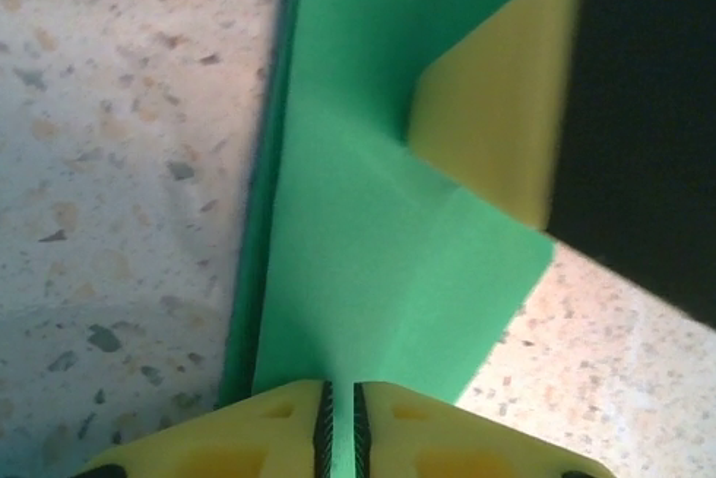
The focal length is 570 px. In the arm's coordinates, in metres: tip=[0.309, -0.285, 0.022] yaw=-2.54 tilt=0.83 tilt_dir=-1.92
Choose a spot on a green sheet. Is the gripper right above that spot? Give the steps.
Green sheet: pixel (396, 277)
Where the gripper would land: (300, 388)
Error right in the image ≈ 0.022 m
Error up in the image ≈ 0.019 m
Image right, in the arm's axes = (cos(yaw), sin(yaw)) = (cos(-2.54), sin(-2.54)) = (-0.824, -0.566)
Image up, in the arm's axes = (-sin(yaw), cos(yaw)) = (0.566, -0.824)
Move = error right × image right + error up × image up = 0.022 × (-0.824, -0.566) + 0.019 × (0.566, -0.824) = (-0.007, -0.028) m
New position = tip + move = (0.309, -0.285) + (-0.007, -0.028) = (0.302, -0.313) m
Length of the move = √((-0.007)² + (-0.028)²) = 0.029 m
Lined up (within 0.02 m)? 0.029 ≥ 0.02, so no
